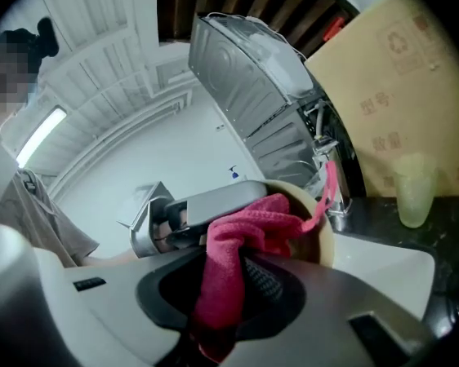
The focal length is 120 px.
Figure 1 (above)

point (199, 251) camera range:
8.7cm.
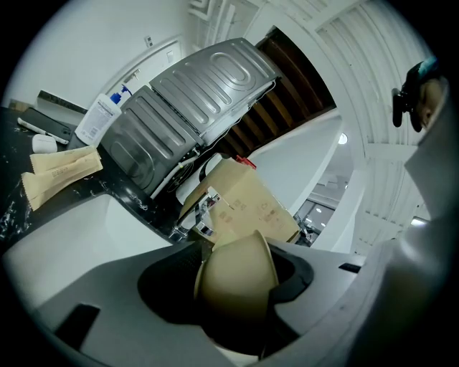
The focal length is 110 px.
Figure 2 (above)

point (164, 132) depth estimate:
49.4cm.
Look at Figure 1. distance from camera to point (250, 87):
55.7cm.
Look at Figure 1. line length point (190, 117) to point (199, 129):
30.9cm.
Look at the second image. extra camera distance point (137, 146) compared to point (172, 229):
18.6cm.
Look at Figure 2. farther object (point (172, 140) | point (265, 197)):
Point (172, 140).
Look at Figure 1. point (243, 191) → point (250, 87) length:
69.5cm.
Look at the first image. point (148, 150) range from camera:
195.0cm.
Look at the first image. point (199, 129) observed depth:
224.4cm.
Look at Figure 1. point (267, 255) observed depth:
8.2cm.
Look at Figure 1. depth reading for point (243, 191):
10.6cm.
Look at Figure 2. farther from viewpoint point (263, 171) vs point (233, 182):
Point (263, 171).
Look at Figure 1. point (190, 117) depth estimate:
220.0cm.
